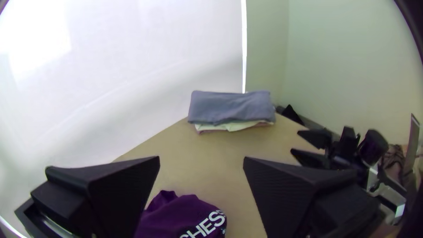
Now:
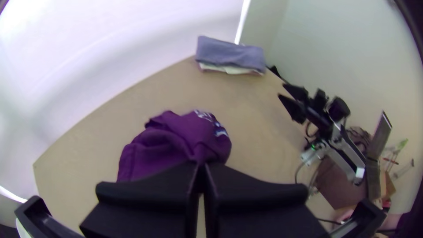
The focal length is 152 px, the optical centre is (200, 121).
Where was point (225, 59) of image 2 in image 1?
[223, 115]
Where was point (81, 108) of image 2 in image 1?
hidden
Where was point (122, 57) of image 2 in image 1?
[110, 122]
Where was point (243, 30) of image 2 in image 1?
[248, 74]
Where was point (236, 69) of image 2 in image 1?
[239, 124]
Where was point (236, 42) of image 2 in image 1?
[243, 89]
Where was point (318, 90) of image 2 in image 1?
[345, 128]
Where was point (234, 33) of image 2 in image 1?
[240, 79]
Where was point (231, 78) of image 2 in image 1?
[234, 135]
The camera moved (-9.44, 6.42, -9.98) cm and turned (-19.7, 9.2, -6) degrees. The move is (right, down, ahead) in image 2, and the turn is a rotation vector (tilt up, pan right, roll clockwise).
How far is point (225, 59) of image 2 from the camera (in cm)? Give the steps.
In image 1: (223, 115)
Lens distortion: too large to triangulate
Depth ≈ 59.4 cm
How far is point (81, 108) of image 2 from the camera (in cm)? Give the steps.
In image 1: hidden, so can't triangulate
Depth ≈ 50.4 cm
